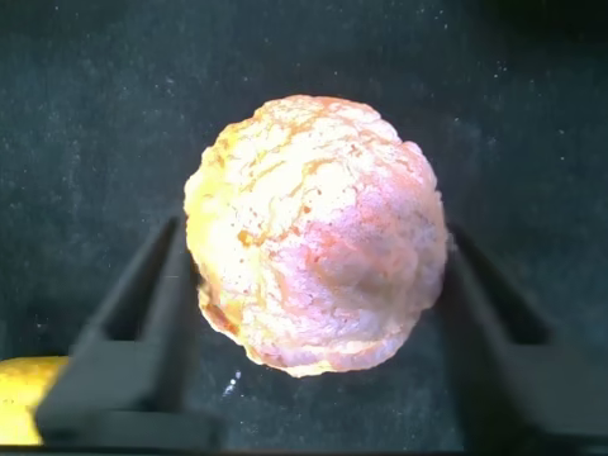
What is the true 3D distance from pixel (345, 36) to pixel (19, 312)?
14.6 cm
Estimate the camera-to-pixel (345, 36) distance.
12.2 cm
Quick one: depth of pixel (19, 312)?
14.2 cm
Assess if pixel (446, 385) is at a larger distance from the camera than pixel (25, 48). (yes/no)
yes
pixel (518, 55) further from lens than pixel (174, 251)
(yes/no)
yes
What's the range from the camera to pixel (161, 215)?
13.4 cm
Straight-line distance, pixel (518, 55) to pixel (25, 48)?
14.8 cm
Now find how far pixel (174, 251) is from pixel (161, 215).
3.6 cm
